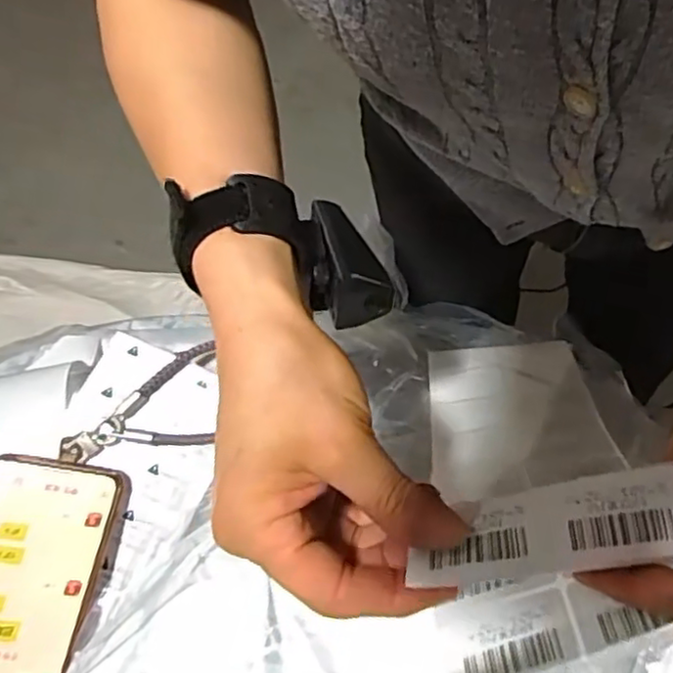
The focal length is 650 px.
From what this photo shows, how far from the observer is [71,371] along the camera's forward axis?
479 millimetres

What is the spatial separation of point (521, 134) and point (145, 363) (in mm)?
318

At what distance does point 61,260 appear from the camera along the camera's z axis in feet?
4.482

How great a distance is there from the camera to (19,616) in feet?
1.405

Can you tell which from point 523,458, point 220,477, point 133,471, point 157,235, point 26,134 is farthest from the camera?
point 26,134

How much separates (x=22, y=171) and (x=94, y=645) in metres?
1.619

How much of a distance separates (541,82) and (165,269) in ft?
4.048

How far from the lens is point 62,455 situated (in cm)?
45.4

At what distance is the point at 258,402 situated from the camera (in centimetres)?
24.1

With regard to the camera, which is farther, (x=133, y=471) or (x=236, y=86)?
(x=133, y=471)

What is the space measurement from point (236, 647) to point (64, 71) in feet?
6.437

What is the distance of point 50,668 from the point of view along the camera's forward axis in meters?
0.424

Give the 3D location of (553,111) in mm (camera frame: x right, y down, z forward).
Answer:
(78, -81, 220)

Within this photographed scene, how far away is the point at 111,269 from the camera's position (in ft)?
4.407

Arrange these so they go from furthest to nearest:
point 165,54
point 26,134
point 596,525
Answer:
point 26,134, point 165,54, point 596,525

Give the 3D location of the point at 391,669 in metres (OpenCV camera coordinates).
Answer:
(0.035, 0.190, 0.387)

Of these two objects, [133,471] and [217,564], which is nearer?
[217,564]

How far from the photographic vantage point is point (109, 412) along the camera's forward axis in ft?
1.518

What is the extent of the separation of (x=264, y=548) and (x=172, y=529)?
23.7 cm

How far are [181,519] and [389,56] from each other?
337mm

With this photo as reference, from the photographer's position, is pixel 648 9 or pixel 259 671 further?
pixel 259 671

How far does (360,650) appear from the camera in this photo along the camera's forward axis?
0.391 metres

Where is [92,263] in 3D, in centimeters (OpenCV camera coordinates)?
(-46.3, -14.7, 135.9)
